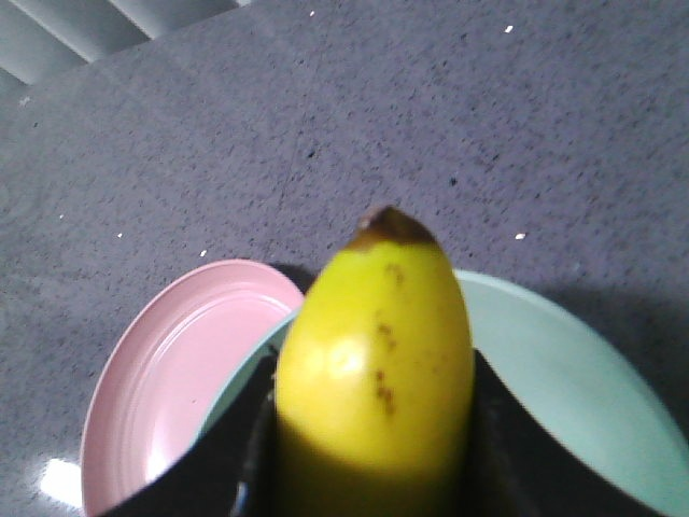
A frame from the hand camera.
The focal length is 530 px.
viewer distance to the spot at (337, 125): 41.6 centimetres
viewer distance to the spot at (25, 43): 74.4 centimetres
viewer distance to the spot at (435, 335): 8.4 centimetres
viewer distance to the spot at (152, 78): 62.0 centimetres
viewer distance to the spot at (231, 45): 55.5 centimetres
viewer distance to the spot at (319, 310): 8.9 centimetres
